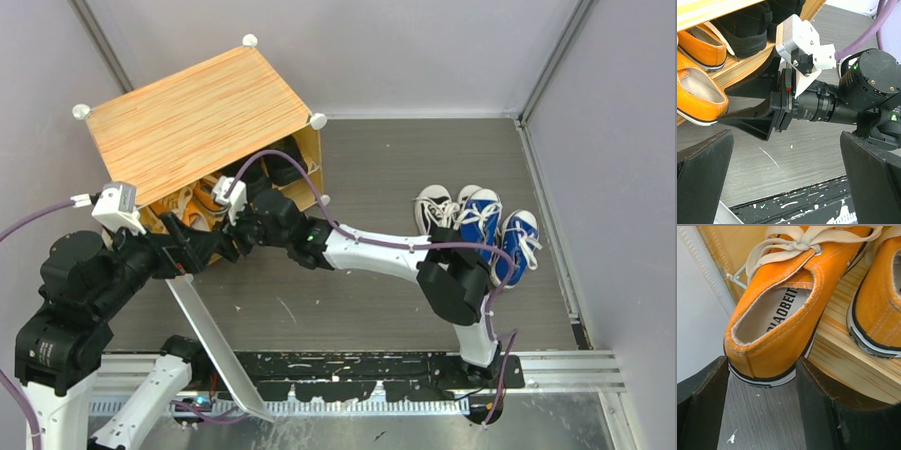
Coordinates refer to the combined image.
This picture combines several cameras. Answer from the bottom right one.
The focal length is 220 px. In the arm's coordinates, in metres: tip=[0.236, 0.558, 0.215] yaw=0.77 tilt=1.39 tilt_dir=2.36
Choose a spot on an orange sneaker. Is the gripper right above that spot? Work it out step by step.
Orange sneaker: pixel (779, 308)
Where the gripper would land: (761, 361)
Offset right in the picture ≈ 0.013 m
Offset up in the picture ≈ 0.055 m
Picture right, in the arm's axes = (cos(yaw), sin(yaw)) = (cos(0.77), sin(0.77)) = (0.718, 0.696)
Picture up, in the arm's axes = (-sin(yaw), cos(yaw)) = (-0.696, 0.718)
Move = offset right · picture right + offset up · picture up = 0.013 · (0.718, 0.696) + 0.055 · (-0.696, 0.718) = (-0.029, 0.049) m
New position = tip + move = (0.236, 0.558) + (-0.029, 0.049) = (0.207, 0.607) m
Length of the move = √((-0.029)² + 0.049²) = 0.057 m
Lined up (within 0.02 m)? 0.057 ≥ 0.02, so no
